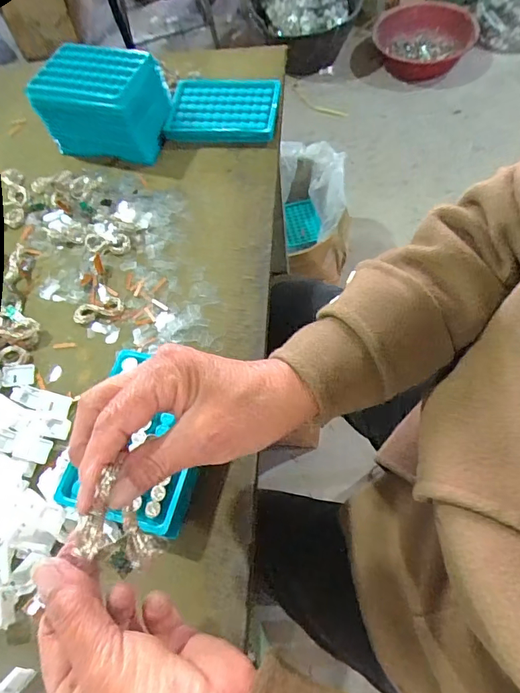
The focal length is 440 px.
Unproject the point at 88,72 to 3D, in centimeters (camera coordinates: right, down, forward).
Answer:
(-19.1, -30.3, 49.3)

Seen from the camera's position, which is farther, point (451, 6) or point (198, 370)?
point (451, 6)

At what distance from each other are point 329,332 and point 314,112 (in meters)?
1.677

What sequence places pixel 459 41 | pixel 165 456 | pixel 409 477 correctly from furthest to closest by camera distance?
1. pixel 459 41
2. pixel 409 477
3. pixel 165 456

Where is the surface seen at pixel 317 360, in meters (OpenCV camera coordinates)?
(0.033, 0.008, 0.256)

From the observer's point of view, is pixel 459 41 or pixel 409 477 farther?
pixel 459 41

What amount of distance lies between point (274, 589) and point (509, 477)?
37.3 cm

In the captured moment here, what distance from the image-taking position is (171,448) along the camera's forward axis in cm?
22.5

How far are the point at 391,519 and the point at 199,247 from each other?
32.3cm

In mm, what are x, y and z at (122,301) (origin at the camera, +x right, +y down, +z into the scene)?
(-137, -44, 443)

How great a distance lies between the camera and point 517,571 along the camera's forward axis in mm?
187

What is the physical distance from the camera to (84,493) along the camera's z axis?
211 mm

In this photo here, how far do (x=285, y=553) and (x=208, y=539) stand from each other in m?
0.232

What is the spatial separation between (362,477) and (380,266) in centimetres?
85.0

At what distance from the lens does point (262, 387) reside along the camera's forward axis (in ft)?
0.796

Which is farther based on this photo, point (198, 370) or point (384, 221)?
point (384, 221)

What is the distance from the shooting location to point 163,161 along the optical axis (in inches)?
20.83

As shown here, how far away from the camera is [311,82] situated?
1.727 m

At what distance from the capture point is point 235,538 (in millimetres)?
338

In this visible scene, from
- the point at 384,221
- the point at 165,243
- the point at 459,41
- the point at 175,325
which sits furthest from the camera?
the point at 459,41

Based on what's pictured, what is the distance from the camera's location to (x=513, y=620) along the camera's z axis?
0.175 meters

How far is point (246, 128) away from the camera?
523 mm

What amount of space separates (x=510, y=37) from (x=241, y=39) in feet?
3.415
